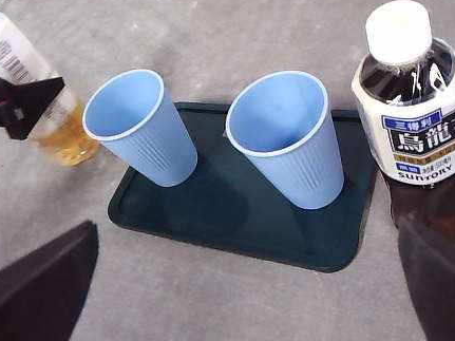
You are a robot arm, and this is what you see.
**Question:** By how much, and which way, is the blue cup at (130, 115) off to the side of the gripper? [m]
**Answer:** 0.118 m left

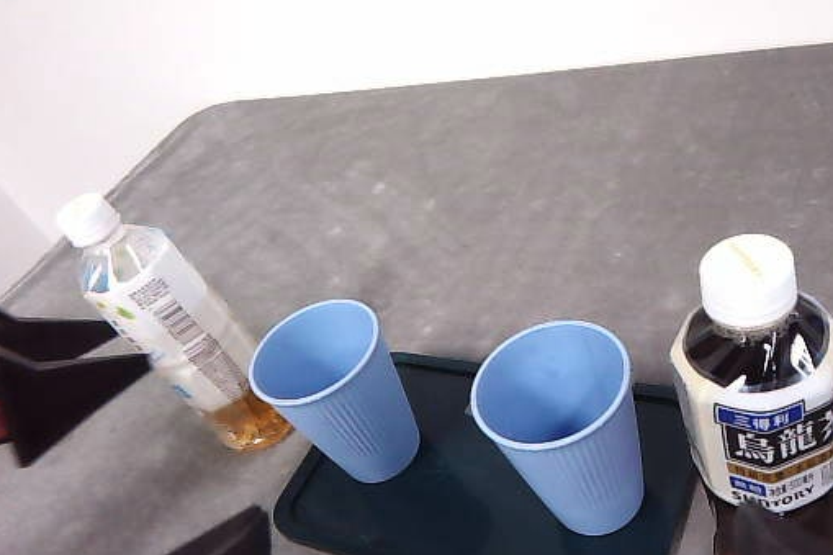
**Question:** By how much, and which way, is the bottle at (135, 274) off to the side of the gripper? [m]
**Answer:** 0.217 m left

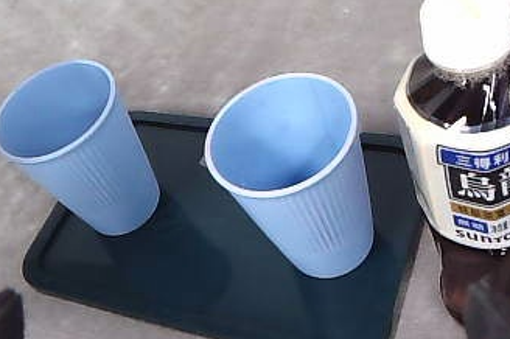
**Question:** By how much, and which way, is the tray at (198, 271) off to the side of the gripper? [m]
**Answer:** 0.030 m left

